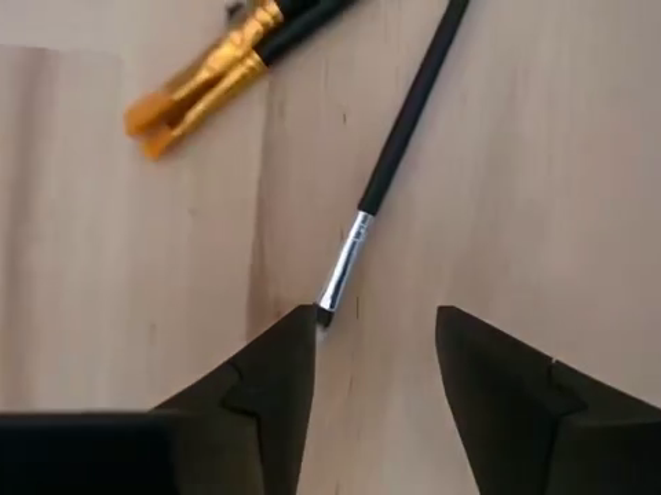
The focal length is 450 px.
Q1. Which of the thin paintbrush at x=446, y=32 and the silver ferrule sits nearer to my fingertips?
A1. silver ferrule

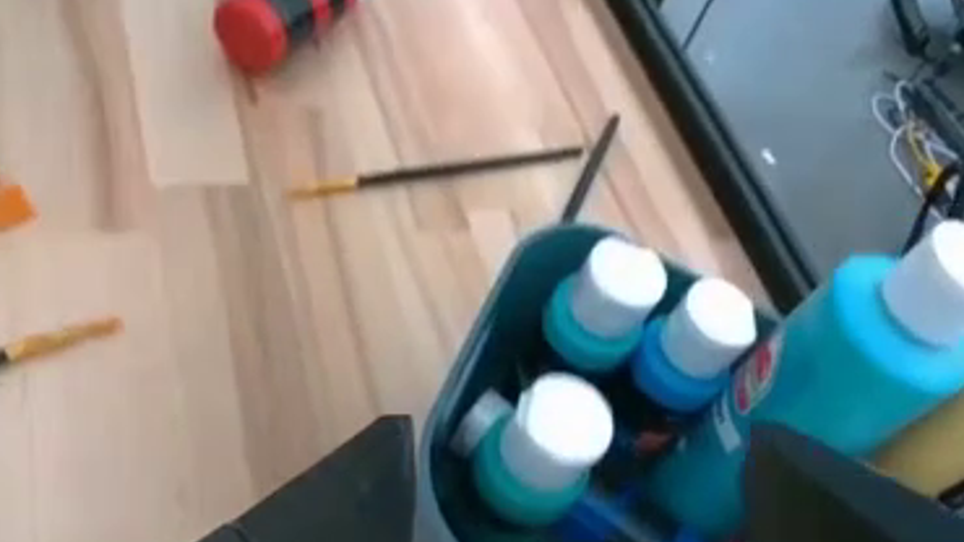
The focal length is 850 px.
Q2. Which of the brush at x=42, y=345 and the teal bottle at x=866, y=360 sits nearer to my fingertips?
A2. teal bottle

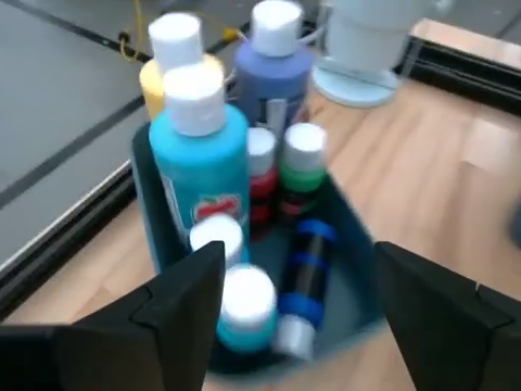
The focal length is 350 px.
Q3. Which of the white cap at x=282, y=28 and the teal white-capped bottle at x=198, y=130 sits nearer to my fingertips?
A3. teal white-capped bottle

